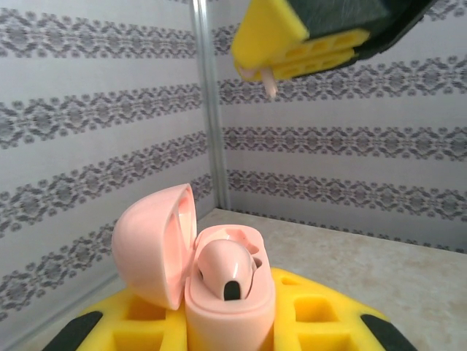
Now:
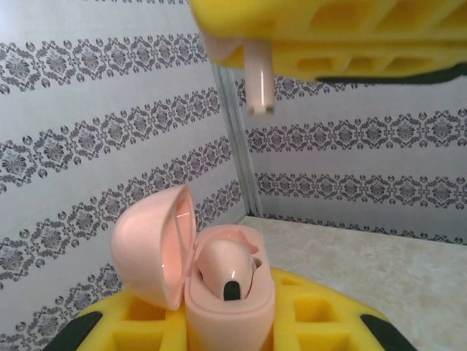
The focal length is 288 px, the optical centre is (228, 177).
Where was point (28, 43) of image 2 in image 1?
[29, 12]
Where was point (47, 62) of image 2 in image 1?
[46, 34]
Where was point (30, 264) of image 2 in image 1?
[6, 227]
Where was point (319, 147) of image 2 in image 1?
[288, 149]
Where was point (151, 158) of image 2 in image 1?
[133, 141]
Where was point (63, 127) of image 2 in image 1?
[53, 98]
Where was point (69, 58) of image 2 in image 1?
[67, 34]
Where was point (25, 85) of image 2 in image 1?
[22, 52]
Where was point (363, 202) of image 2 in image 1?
[322, 202]
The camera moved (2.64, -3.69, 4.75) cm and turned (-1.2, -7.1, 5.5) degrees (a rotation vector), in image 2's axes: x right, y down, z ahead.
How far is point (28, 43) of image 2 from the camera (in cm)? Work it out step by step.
Same point in image 1: (29, 12)
Lens distortion: small
With the camera's turn undone = (29, 12) rotated by (1.2, 7.1, -5.5) degrees = (62, 34)
Parallax in x = 62 − 28 = 34 px
Pixels from centre = 62 − 228 = -166 px
Depth = (focal length × move right − pixels from centre × move ahead) / parallax = (288 × 2.64 − (-166) × 4.75) / 34 = (760.32 − (-788.5)) / 34 = 1548.82 / 34 = 45.6 cm
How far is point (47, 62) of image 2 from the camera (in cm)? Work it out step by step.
Same point in image 1: (46, 34)
Lens distortion: small
With the camera's turn undone = (46, 34) rotated by (1.2, 7.1, -5.5) degrees = (79, 52)
Parallax in x = 79 − 47 = 32 px
Pixels from centre = 79 − 228 = -149 px
Depth = (focal length × move right − pixels from centre × move ahead) / parallax = (288 × 2.64 − (-149) × 4.75) / 32 = (760.32 − (-707.75)) / 32 = 1468.07 / 32 = 45.9 cm
